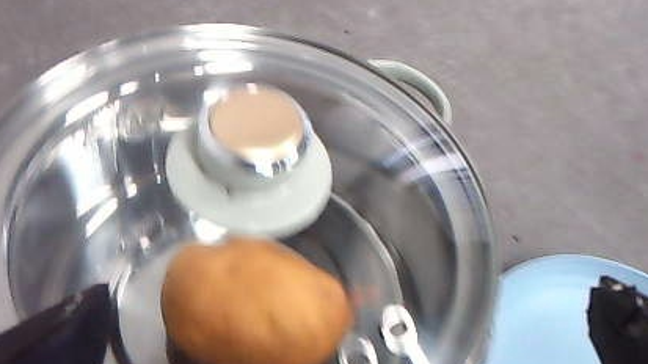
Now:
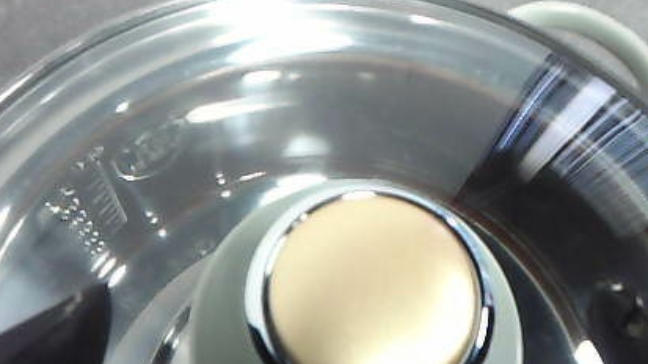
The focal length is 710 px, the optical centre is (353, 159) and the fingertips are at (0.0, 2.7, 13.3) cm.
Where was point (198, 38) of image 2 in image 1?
[176, 54]
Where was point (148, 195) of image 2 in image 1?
[128, 161]
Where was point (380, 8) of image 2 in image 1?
[285, 49]
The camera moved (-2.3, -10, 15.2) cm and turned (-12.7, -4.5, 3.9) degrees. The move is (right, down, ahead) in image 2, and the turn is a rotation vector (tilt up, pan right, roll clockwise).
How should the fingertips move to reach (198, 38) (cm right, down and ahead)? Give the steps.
Match in image 1: (176, 54)
Lens distortion: small
Corrected for the turn = (176, 54) rotated by (12.7, 4.5, -3.9) degrees = (213, -100)
Shift in y = -100 - 38 = -138 px
Pixels from centre = -100 - 159 = -259 px
Depth = (focal length × move down - pixels from centre × move ahead) / shift = (710 × (-10) - (-259) × 15.2) / (-138) = (-7100 - (-3936.8)) / (-138) = -3163.2 / (-138) = 22.9 cm
Right of the camera = (x - centre x) × depth / focal length = (198 - 353) × 22.9 / 710 = -5.0 cm
Down from the camera = (y - centre y) × depth / focal length = (38 - 159) × 22.9 / 710 = -3.9 cm
Offset = (right, down, depth) - fingertips = (-5.0, -3.9, 22.9) - (0.0, 2.7, 13.3) = (-5.0, -6.6, 9.6) cm
Between the fingers? no
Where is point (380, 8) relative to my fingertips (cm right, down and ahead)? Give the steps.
Match in image 1: (285, 49)
Lens distortion: small
Corrected for the turn = (285, 49) rotated by (12.7, 4.5, -3.9) degrees = (325, -116)
Shift in y = -116 - 8 = -124 px
Pixels from centre = -116 - 159 = -275 px
Depth = (focal length × move down - pixels from centre × move ahead) / shift = (710 × (-10) - (-275) × 15.2) / (-124) = (-7100 - (-4180)) / (-124) = -2920 / (-124) = 23.5 cm
Right of the camera = (x - centre x) × depth / focal length = (380 - 353) × 23.5 / 710 = 0.9 cm
Down from the camera = (y - centre y) × depth / focal length = (8 - 159) × 23.5 / 710 = -5.0 cm
Offset = (right, down, depth) - fingertips = (0.9, -5.0, 23.5) - (0.0, 2.7, 13.3) = (0.9, -7.7, 10.2) cm
Between the fingers? no
